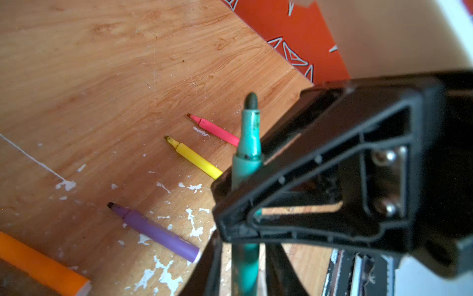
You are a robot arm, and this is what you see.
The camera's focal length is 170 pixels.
In the camera image, the yellow pen at pixel 209,169 is absent from which side of the purple pen at pixel 137,221: right or left?

left

Of the two upright gridlines in a rule-of-thirds overlay, which one, right or left, is closer to the purple pen at pixel 137,221?

left

